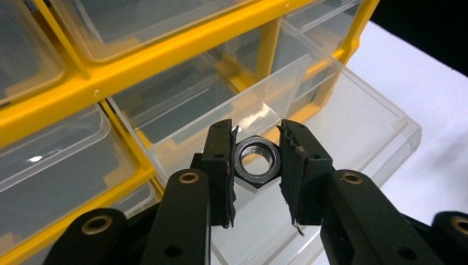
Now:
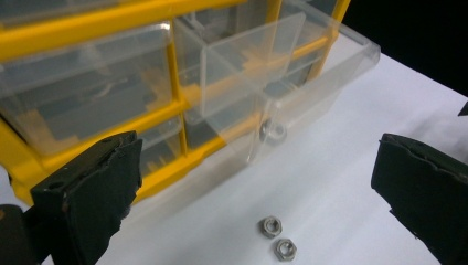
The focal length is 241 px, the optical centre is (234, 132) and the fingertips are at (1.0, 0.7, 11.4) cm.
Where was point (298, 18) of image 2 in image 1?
[301, 62]
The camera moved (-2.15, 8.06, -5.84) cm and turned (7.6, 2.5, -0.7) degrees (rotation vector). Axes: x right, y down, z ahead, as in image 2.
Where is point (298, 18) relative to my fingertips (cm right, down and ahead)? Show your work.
Match in image 1: (301, 62)
Lens distortion: small
Without the rotation = (301, 62) rotated by (-7.6, -2.5, 0.7) degrees = (289, 97)
Disparity in y = 97 - 18 = 79 px
Pixels from centre = 97 - 132 = -35 px
Depth = (focal length × move down - pixels from centre × move ahead) / disparity = (241 × 8.06 - (-35) × (-5.84)) / 79 = (1942.46 - 204.4) / 79 = 1738.06 / 79 = 22.0 cm
Right of the camera ≈ 5.9 cm
Down from the camera ≈ -10.6 cm
Offset = (right, down, depth) - fingertips = (5.9, -10.6, 22.0) - (1.0, 0.7, 11.4) = (4.9, -11.3, 10.6) cm
Between the fingers? no
